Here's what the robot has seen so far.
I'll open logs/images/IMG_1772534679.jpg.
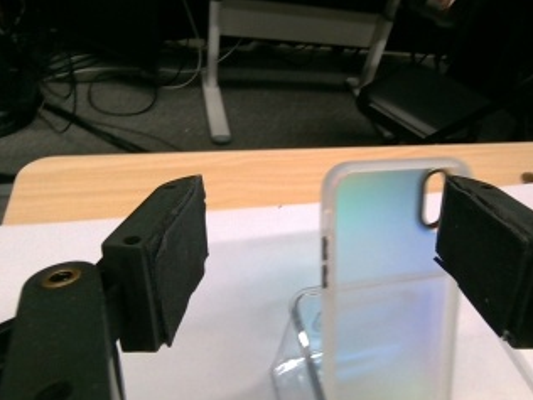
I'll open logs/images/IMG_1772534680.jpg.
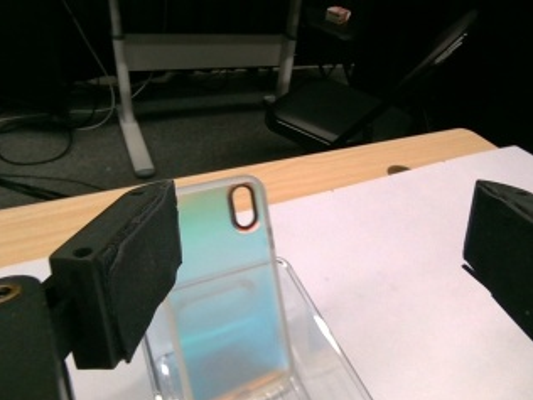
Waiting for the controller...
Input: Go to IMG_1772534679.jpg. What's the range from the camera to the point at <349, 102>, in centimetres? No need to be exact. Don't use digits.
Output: One hundred seventy-seven centimetres.
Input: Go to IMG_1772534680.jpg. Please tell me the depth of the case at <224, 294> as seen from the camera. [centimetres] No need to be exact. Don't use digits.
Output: Twenty-four centimetres.
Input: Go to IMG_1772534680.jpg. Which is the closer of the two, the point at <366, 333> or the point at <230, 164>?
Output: The point at <366, 333>.
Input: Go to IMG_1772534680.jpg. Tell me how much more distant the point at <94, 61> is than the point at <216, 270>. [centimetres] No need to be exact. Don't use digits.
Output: One hundred fifty-two centimetres.
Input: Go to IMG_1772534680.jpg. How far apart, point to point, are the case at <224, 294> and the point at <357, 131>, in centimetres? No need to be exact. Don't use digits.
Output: Seventy-three centimetres.
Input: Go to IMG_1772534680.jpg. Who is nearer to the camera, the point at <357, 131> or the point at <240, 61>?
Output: The point at <357, 131>.
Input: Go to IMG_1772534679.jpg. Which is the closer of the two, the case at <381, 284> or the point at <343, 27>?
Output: The case at <381, 284>.
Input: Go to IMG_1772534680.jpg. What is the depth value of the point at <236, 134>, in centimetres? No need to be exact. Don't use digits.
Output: One hundred seventy-four centimetres.
